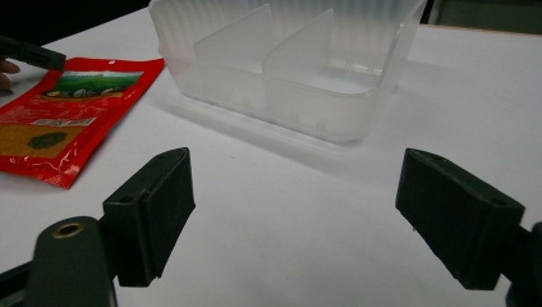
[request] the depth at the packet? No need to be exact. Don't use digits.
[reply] Two hundred eighty millimetres
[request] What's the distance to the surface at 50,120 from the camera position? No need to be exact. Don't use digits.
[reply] Two hundred eighty-five millimetres
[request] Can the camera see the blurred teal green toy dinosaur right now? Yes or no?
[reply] No
